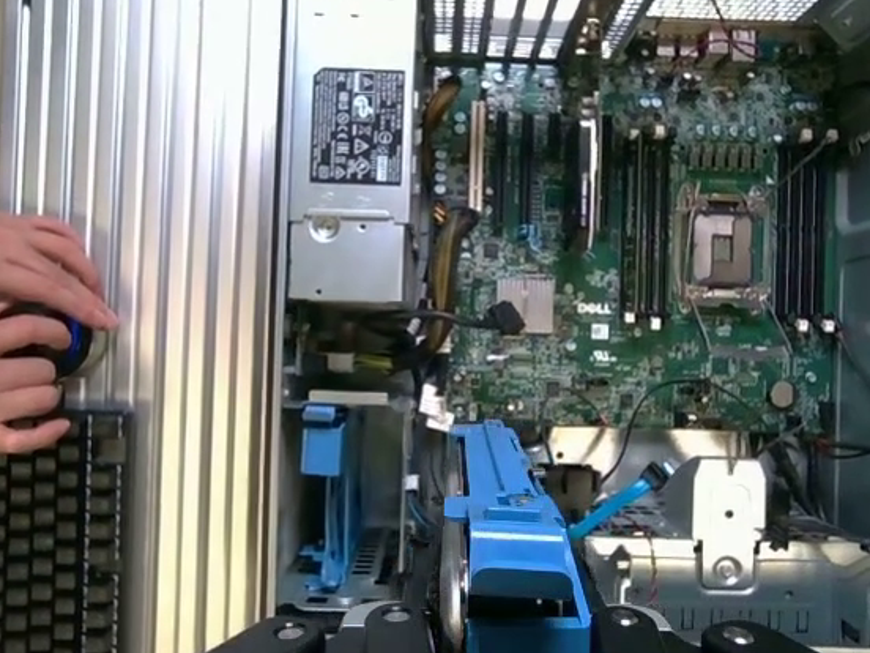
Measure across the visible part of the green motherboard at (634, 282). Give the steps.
Actual span ≈ 27.4 cm
Edge pixels: (634, 63), (634, 407)
Apparent span = 407 - 63 = 344 px
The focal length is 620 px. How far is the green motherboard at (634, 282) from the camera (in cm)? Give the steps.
Depth = focal length × actual span / apparent span = 620 × 27.4 / 344 = 49.4 cm
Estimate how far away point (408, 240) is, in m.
0.363
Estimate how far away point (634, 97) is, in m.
0.492
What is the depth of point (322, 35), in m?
0.342
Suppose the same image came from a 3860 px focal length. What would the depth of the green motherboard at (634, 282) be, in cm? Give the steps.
Depth = focal length × actual span / apparent span = 3860 × 27.4 / 344 = 307.5 cm
